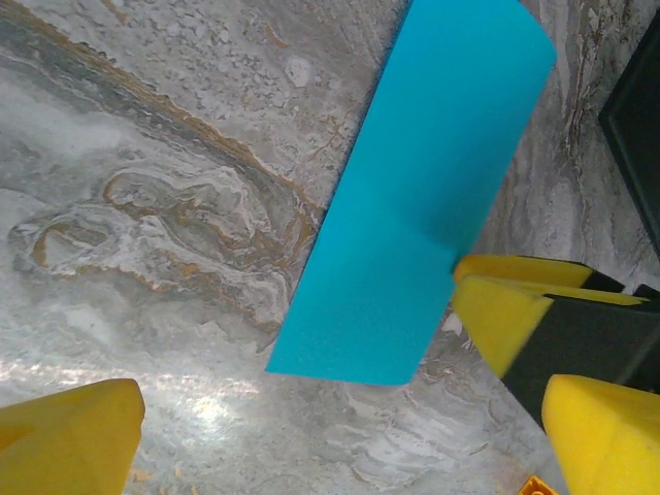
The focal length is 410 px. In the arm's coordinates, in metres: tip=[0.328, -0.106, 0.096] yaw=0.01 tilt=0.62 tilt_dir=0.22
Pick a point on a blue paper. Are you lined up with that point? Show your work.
Blue paper: pixel (470, 62)
Where the gripper would land if lowered straight down: (218, 283)
Offset right in the picture: about 0.127 m
Offset up in the picture: about 0.085 m
Picture right, in the arm's axes = (cos(yaw), sin(yaw)) = (cos(0.01), sin(0.01)) = (1.000, 0.010)
Picture up, in the arm's axes = (-sin(yaw), cos(yaw)) = (-0.010, 1.000)
Move = offset right * picture right + offset up * picture up = 0.127 * (1.000, 0.010) + 0.085 * (-0.010, 1.000) = (0.126, 0.086) m
Goal = tip + move = (0.328, -0.106) + (0.126, 0.086) = (0.454, -0.020) m
Distance to move = sqrt(0.126^2 + 0.086^2) = 0.153 m
Lined up (within 0.02 m)? 0.153 >= 0.02, so no
